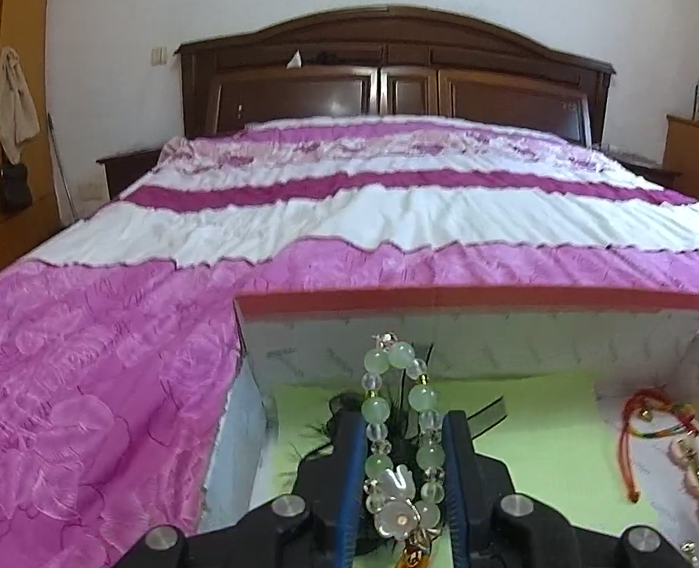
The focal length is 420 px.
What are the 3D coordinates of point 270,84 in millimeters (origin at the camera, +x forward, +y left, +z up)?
(1676, 366, 875)

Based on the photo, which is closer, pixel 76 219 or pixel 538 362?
pixel 538 362

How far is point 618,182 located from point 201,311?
1.14m

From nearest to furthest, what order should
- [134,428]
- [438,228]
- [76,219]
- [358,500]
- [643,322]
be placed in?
[358,500] < [643,322] < [134,428] < [438,228] < [76,219]

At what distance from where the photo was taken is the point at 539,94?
65.64 inches

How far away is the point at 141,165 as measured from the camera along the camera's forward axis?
5.190ft

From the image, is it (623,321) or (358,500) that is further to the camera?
(623,321)

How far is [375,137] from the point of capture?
1.32m

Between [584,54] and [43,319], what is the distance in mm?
2302

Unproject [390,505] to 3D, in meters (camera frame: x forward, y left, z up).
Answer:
(0.110, -0.011, -0.065)

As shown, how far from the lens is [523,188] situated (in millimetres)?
747

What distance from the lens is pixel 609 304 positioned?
0.19 metres

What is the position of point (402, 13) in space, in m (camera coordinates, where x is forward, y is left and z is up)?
(1.591, -0.194, 1.221)

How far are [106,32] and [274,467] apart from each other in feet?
7.65

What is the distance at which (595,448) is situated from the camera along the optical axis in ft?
0.63

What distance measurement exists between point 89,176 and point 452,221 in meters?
2.14

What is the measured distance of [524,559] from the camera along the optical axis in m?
0.06

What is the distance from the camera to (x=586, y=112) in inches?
66.26

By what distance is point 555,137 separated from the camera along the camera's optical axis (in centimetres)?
154.2

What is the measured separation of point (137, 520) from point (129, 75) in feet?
7.18

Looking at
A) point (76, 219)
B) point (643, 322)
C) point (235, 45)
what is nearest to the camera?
point (643, 322)

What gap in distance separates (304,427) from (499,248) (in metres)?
0.33

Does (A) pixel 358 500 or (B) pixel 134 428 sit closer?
(A) pixel 358 500
